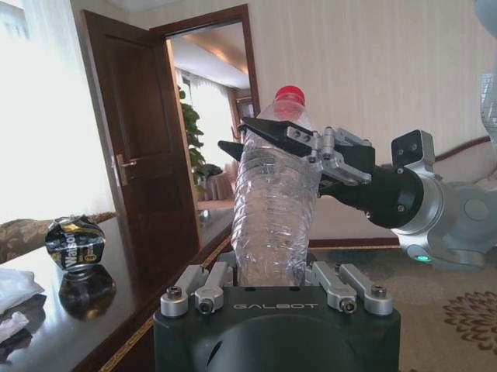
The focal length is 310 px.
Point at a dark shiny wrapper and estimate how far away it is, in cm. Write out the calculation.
Location: (74, 239)
Edges: (46, 245), (104, 241)
Size in pixels = sqrt((104 - 46)**2 + (245 - 241)**2) = 58 px
Physical size ~ 9.9 cm
Distance = focal length * physical size / size in pixels = 310 * 9.9 / 58 = 52.9 cm
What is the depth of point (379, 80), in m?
2.369
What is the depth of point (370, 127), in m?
2.462
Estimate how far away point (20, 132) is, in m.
2.578
